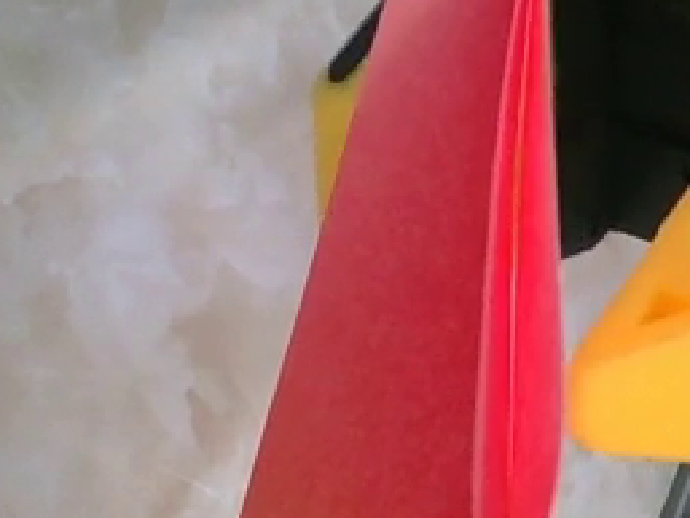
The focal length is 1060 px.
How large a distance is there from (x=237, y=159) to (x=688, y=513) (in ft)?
0.798

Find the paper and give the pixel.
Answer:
(412,301)

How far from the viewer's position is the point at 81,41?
28.1 cm

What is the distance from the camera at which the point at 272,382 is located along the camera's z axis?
0.976ft

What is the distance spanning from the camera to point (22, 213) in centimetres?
25.9

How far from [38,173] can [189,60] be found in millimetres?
60

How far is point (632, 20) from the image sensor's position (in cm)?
16.9

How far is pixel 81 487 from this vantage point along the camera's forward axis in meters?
0.253

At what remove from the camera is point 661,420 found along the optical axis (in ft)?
0.382

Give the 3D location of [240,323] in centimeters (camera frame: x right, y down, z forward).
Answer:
(-2.7, 1.7, 29.5)

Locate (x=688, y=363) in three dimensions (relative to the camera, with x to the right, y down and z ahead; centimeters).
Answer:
(3.7, 1.1, 11.2)

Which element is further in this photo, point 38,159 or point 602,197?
point 38,159

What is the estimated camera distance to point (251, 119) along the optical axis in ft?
1.034

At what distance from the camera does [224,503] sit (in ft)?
0.913

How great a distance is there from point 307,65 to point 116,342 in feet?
0.375

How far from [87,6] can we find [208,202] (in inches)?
2.36

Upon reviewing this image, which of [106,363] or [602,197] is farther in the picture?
[106,363]
